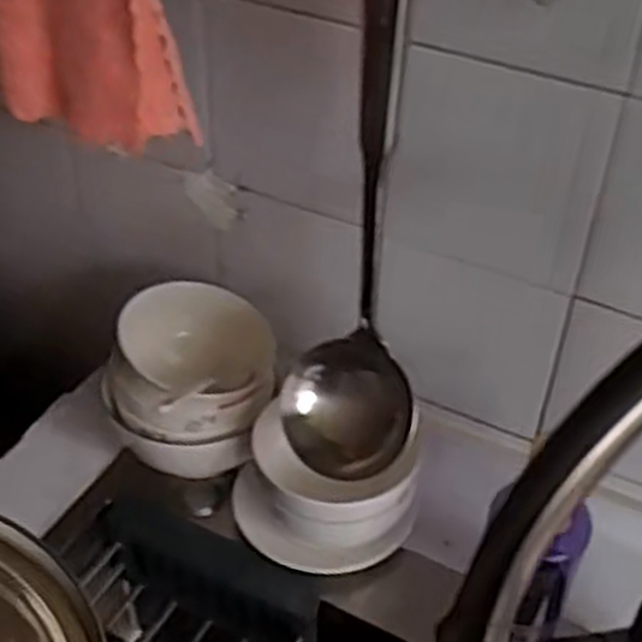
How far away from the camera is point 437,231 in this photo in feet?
2.342

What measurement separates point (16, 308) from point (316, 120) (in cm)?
50.9

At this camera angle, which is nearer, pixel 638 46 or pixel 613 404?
pixel 613 404

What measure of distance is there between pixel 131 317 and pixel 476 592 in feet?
1.646

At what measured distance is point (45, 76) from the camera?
1.917ft

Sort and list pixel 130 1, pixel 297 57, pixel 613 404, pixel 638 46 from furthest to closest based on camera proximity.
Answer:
pixel 297 57 → pixel 638 46 → pixel 130 1 → pixel 613 404

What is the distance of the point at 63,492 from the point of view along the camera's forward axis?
863 mm

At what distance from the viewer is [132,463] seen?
853 mm

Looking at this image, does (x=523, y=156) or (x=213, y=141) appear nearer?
(x=523, y=156)

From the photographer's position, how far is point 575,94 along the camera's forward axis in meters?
0.622

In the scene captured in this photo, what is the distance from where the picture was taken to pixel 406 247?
0.729 m

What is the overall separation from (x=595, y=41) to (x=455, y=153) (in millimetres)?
126

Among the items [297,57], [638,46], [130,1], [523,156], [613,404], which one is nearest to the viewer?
[613,404]

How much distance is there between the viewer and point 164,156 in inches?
32.32

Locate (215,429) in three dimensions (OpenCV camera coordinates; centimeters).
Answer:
(-8.6, 8.9, 77.4)

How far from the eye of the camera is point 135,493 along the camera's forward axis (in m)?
0.839

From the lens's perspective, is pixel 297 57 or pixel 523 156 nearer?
pixel 523 156

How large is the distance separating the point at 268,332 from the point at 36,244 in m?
0.313

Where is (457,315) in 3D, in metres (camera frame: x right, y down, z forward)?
(0.103, -0.004, 0.722)

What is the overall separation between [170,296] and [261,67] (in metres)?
0.204

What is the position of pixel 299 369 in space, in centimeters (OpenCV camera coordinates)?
(-1.5, 3.5, 68.5)

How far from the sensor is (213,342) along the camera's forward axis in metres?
0.836

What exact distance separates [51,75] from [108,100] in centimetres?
5.2
